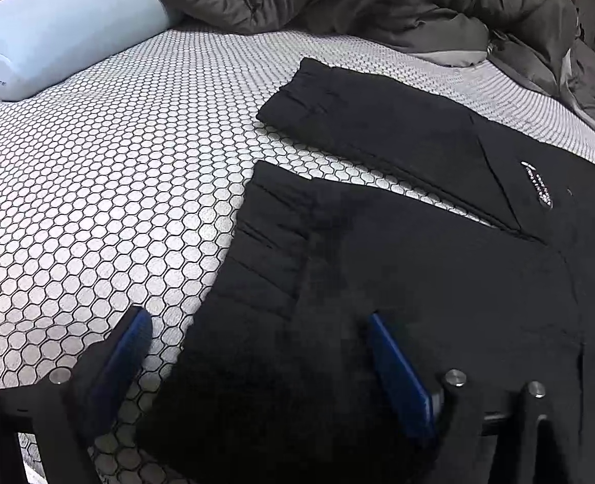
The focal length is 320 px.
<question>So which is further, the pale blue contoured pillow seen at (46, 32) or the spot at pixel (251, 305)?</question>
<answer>The pale blue contoured pillow seen at (46, 32)</answer>
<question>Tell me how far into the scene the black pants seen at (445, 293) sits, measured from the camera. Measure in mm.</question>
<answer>149 mm</answer>
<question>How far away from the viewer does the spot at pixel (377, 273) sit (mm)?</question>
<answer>151 mm</answer>
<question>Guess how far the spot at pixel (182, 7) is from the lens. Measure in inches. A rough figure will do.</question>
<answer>17 in</answer>
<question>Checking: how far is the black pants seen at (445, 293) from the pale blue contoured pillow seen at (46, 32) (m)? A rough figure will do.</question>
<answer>0.50 m</answer>
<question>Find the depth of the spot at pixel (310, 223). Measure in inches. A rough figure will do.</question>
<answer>7 in</answer>
